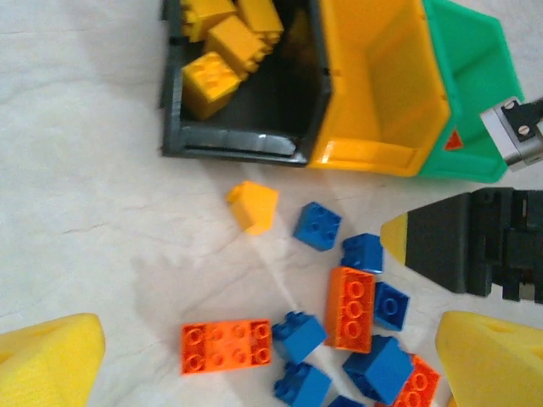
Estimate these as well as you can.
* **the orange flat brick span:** 6.2 centimeters
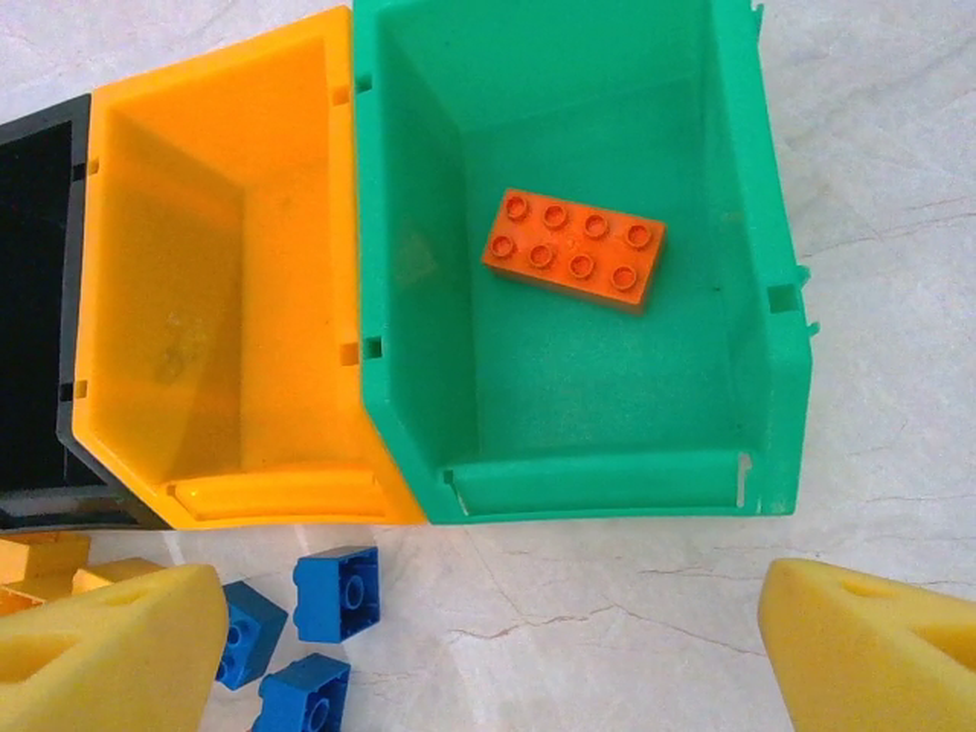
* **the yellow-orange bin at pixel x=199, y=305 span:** 18.1 centimeters
